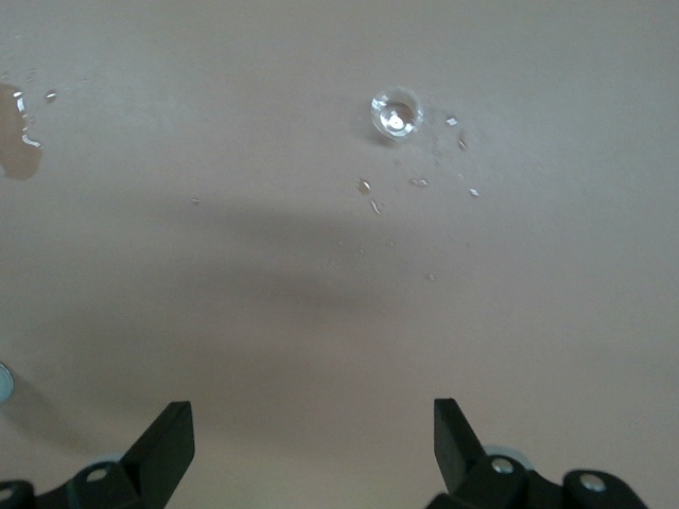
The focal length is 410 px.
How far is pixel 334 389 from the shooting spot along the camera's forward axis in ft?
1.803

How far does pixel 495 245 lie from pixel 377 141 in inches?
7.32

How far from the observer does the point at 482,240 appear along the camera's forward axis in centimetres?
48.5

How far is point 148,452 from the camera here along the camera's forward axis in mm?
114

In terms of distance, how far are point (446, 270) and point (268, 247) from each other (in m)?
0.223

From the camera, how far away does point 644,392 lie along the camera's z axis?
0.491 meters

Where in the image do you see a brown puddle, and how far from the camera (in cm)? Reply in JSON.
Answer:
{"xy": [17, 147], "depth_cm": 54.8}

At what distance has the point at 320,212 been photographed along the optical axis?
50.6 cm

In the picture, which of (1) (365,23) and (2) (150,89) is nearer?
(1) (365,23)

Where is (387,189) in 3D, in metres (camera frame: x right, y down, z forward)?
(0.055, -0.080, 0.489)

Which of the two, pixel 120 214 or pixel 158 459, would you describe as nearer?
pixel 158 459

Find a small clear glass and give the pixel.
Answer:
[397, 116]

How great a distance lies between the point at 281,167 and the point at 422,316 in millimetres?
254

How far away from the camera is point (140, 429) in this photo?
1.994 feet

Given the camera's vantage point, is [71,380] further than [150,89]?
Yes

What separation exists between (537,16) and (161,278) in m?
0.548

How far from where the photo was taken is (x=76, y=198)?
0.549 metres

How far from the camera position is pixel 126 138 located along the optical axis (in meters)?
0.524

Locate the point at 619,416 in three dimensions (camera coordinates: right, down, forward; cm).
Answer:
(34.2, 19.7, 50.1)
